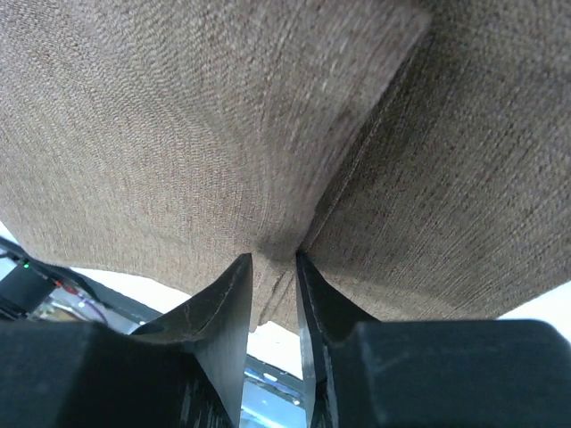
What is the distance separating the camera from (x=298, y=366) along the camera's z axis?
0.298m

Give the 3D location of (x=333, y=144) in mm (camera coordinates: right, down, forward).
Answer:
(12, -18, 90)

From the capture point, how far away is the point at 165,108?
0.356 feet

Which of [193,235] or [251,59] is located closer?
[251,59]

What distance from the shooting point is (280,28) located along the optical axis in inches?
2.78

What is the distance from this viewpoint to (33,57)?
0.389ft

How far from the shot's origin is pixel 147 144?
0.429 ft

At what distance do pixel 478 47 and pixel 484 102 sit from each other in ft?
0.037

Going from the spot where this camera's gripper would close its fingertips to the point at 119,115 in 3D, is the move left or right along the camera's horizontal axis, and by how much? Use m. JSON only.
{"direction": "left", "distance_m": 0.054}

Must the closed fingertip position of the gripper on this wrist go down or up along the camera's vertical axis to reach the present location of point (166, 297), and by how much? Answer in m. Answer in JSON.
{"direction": "down", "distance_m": 0.056}

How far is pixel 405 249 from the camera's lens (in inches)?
4.51

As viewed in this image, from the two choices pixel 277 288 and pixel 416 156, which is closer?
pixel 416 156

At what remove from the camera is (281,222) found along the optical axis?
0.130 metres

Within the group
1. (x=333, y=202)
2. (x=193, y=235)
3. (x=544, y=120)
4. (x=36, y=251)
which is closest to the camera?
(x=544, y=120)

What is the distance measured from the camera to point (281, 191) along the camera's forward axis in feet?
0.377

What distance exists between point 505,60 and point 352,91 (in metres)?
0.028

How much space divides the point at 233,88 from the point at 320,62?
26 millimetres

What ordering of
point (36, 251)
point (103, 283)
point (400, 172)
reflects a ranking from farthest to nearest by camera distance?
point (103, 283), point (36, 251), point (400, 172)

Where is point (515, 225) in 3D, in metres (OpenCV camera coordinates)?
(0.058, 0.002, 0.088)

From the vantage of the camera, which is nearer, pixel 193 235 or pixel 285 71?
pixel 285 71

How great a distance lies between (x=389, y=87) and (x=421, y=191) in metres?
0.031

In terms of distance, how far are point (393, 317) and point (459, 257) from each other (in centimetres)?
5.8

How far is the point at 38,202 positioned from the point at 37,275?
15.25 inches

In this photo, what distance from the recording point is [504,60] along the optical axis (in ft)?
0.204

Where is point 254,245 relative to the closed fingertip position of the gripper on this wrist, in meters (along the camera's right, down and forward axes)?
(-0.009, -0.007, 0.005)

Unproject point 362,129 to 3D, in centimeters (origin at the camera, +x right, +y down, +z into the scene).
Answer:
(1.8, -2.1, 8.5)

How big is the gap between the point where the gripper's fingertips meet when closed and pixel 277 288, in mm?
40
